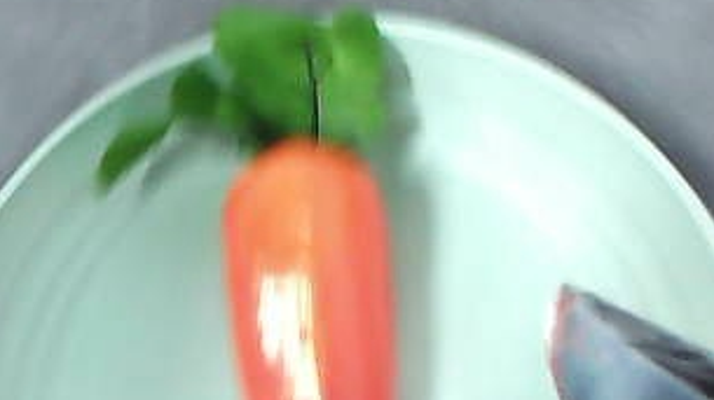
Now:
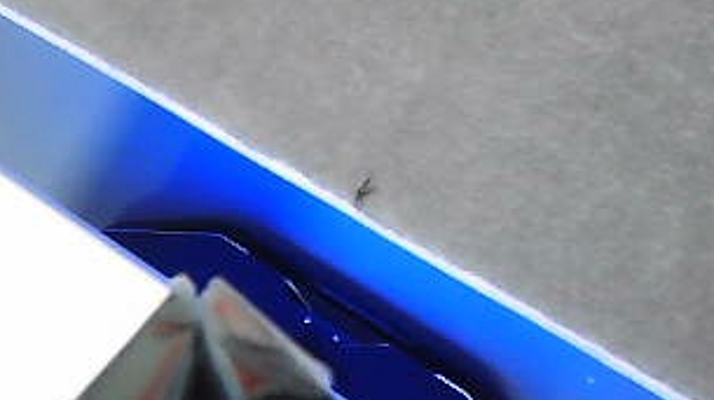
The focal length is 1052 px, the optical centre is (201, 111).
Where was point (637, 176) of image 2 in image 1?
out of view
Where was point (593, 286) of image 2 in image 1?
out of view
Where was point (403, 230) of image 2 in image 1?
out of view
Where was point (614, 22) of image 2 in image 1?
out of view
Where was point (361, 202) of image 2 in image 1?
out of view
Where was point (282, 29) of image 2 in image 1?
out of view
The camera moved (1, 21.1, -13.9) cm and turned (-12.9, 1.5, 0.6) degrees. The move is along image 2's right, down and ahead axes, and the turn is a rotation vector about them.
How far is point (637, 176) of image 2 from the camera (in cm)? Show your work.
Same point in image 1: out of view, so can't triangulate
Depth by eye ≈ 31.2 cm
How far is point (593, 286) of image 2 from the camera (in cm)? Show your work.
Same point in image 1: out of view, so can't triangulate
Depth by eye ≈ 31.0 cm
